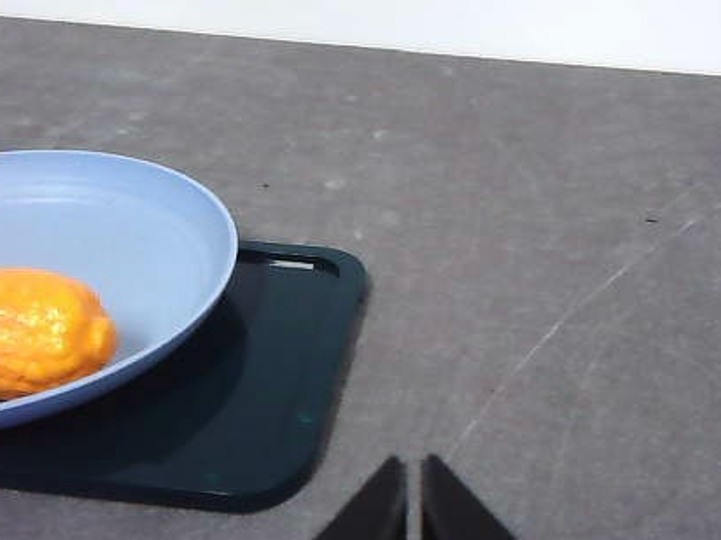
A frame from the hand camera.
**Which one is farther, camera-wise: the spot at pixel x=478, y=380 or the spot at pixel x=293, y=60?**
the spot at pixel x=293, y=60

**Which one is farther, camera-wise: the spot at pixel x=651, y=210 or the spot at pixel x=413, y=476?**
the spot at pixel x=651, y=210

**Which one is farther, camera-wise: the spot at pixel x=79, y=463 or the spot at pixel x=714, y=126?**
the spot at pixel x=714, y=126

